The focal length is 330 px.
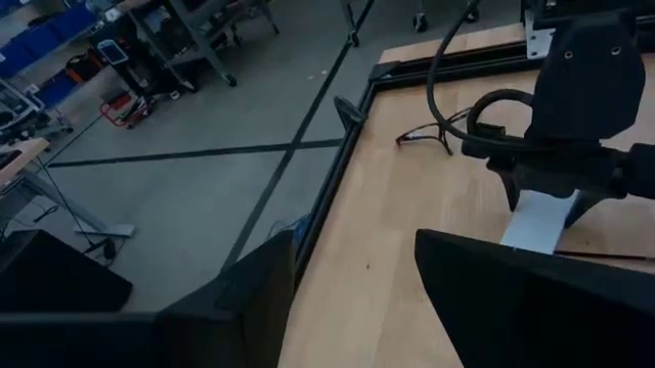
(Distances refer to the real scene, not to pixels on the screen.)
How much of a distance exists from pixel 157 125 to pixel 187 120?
0.46 meters

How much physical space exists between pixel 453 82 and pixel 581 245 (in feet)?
1.26

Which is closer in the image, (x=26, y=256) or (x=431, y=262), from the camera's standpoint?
(x=431, y=262)

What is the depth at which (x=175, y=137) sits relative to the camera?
3.00 m

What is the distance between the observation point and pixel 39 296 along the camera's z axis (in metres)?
1.43

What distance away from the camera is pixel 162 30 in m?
3.29

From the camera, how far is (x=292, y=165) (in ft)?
6.83

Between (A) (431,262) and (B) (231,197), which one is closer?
(A) (431,262)

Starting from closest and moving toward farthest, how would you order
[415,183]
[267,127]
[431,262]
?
1. [431,262]
2. [415,183]
3. [267,127]

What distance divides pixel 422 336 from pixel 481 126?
0.774 feet

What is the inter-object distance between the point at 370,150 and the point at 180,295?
59.49 inches

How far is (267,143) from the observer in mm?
2360

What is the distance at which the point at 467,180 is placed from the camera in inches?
18.22

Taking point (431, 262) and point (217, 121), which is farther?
point (217, 121)

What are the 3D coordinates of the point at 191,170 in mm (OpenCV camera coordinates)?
(-1045, -127, 2506)

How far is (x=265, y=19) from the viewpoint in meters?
4.45

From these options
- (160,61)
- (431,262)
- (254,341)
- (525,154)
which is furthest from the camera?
(160,61)

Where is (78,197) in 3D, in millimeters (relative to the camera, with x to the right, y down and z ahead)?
(-2231, 97, 2910)

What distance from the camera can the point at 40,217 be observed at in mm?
1834

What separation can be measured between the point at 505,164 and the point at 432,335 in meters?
0.19

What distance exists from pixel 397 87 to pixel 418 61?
71 mm

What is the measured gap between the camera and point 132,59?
336.8 cm

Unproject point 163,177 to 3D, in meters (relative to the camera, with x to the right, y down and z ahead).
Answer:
(-1.310, -0.076, 2.595)
